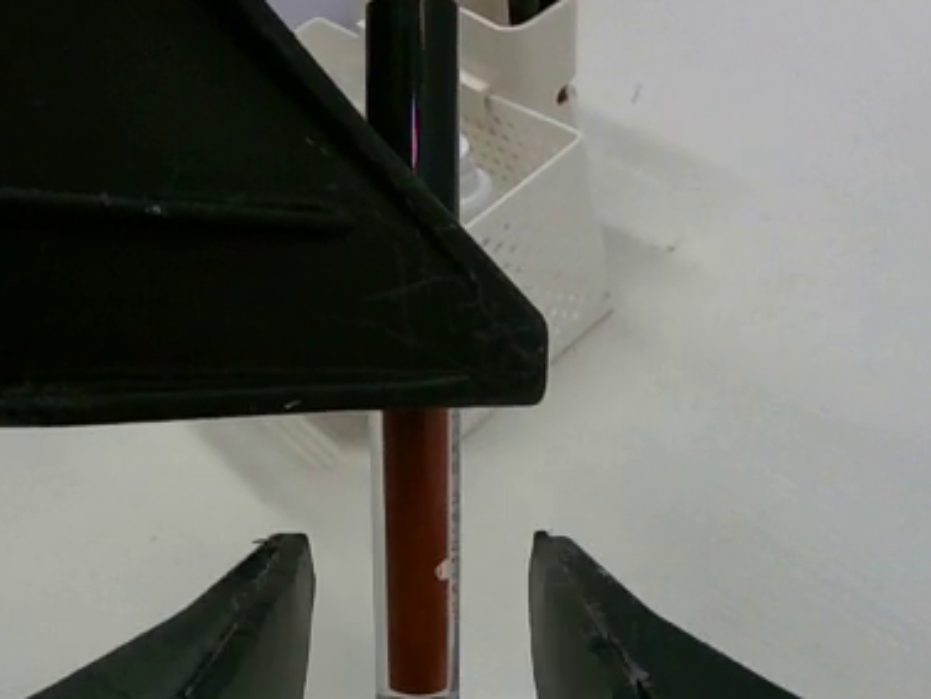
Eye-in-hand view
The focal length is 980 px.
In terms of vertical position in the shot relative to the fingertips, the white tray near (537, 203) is further up.
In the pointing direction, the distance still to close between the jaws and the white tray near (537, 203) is 0.237 metres.
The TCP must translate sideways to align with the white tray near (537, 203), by 0.046 metres to the right.
